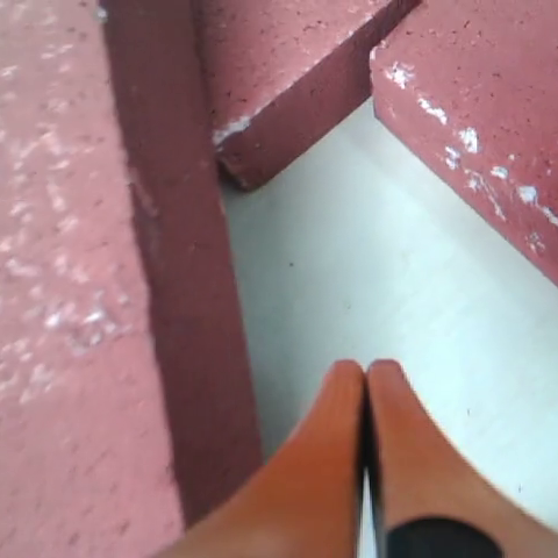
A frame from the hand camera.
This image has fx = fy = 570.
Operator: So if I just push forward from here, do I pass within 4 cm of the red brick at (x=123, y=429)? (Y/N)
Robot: N
